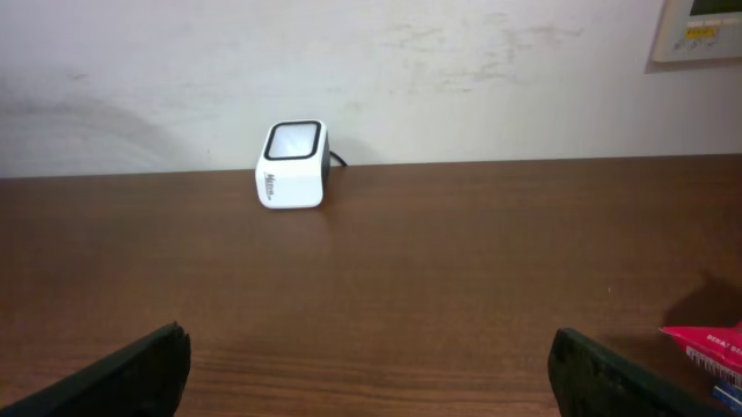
The forward offset of the red snack packet at pixel (710, 343) from the gripper's fingertips along the approach axis is 4.0 inches.
Centering the tool tip on the red snack packet at pixel (710, 343) calls for a sideways translation of 8.1 inches to the right.
